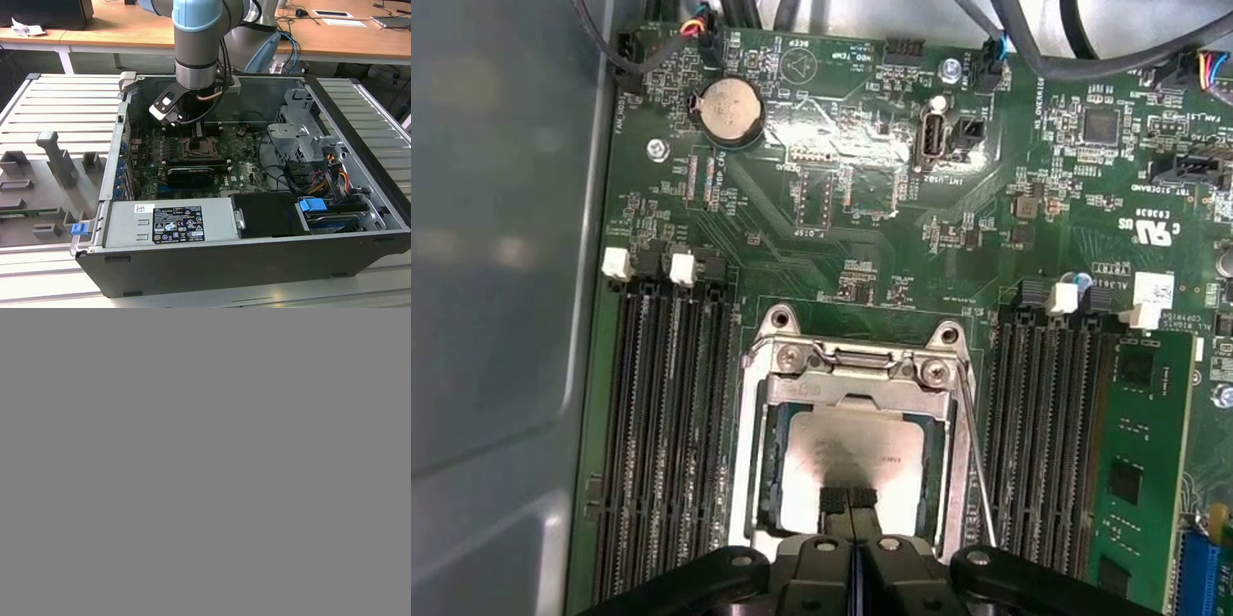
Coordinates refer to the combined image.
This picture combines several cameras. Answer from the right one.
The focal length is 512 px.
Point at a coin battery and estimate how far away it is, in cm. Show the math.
Location: (729, 108)
Edges: (689, 112), (764, 112)
Span in the image = 764 - 689 = 75 px
Physical span ≈ 2.4 cm
Distance from the camera = focal length × physical span / span in the image = 512 × 2.4 / 75 = 16.4 cm
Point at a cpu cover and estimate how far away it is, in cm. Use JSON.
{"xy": [798, 387], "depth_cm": 16.1}
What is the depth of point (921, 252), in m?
0.17
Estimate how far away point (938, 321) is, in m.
0.17
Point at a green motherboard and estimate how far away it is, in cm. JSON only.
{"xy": [835, 193], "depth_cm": 16.9}
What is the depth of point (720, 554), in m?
0.11
